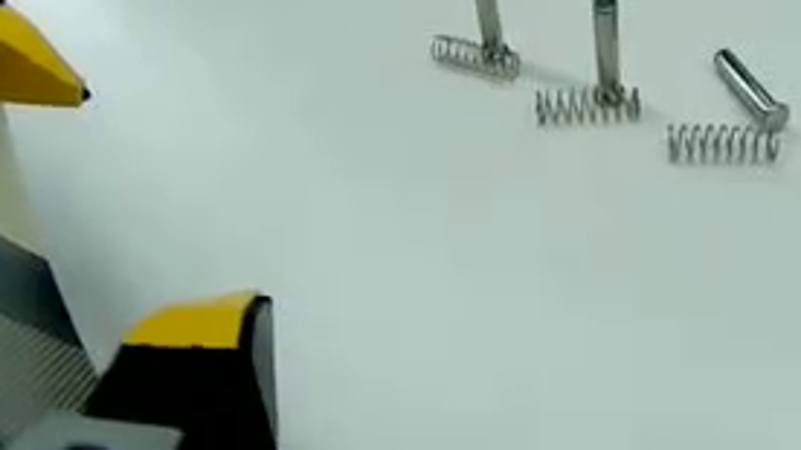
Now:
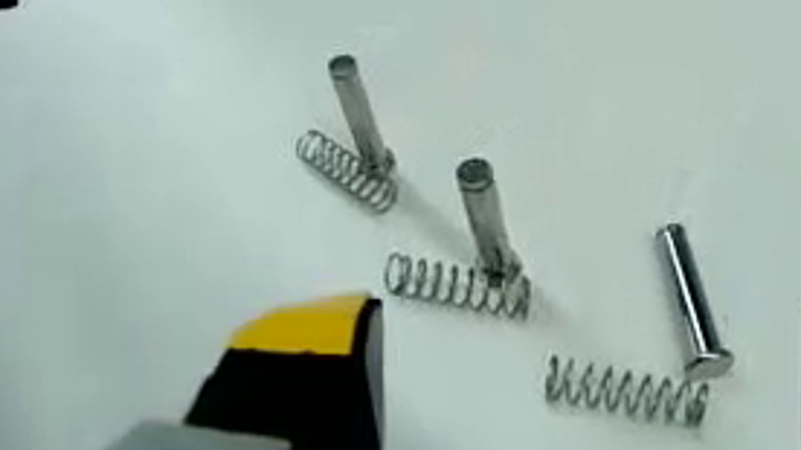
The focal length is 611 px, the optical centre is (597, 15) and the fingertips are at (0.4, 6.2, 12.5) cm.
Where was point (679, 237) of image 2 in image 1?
[729, 56]
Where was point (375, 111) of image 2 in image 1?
[498, 6]
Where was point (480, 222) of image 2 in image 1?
[603, 53]
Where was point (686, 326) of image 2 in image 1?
[751, 103]
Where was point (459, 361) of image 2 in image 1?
[601, 150]
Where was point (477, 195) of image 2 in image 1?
[605, 21]
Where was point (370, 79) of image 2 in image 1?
out of view
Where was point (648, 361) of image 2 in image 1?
[733, 121]
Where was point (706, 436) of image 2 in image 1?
[780, 172]
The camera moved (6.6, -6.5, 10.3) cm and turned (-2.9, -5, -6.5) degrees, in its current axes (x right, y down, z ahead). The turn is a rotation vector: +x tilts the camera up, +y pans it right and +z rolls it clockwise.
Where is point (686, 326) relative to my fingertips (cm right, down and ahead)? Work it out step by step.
Same point in image 1: (751, 103)
Lens distortion: too large to triangulate
Estimated depth ~ 18.2 cm
Right of the camera ~ 2.9 cm
Down from the camera ~ 10.3 cm
From the fingertips = (right, down, depth) - fingertips = (2.9, 10.3, 18.2) - (0.4, 6.2, 12.5) = (2.5, 4.1, 5.7) cm
Between the fingers? no
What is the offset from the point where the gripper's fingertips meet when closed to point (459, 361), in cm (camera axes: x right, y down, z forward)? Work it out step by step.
Same point in image 1: (601, 150)
Lens distortion: too large to triangulate
Estimated depth ~ 17.8 cm
Right of the camera ~ -4.6 cm
Down from the camera ~ 11.6 cm
From the fingertips = (right, down, depth) - fingertips = (-4.6, 11.6, 17.8) - (0.4, 6.2, 12.5) = (-5.0, 5.4, 5.3) cm
Between the fingers? no
